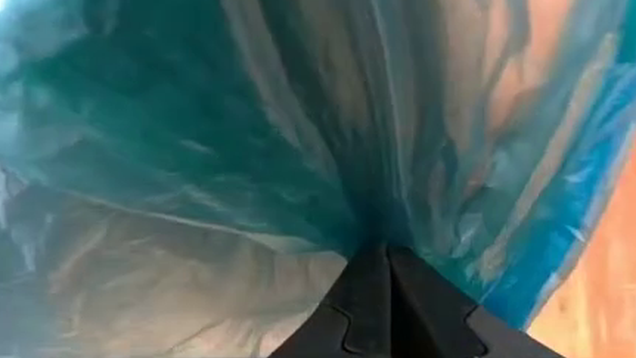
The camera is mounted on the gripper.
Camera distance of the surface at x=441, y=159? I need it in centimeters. 10.5 cm
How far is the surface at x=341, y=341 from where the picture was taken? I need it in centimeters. 6.2 cm
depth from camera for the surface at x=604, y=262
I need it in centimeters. 20.9 cm
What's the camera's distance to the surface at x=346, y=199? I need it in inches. 4.1 in
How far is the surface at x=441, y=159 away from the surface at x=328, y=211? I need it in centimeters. 2.8 cm
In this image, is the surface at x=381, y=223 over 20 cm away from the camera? no
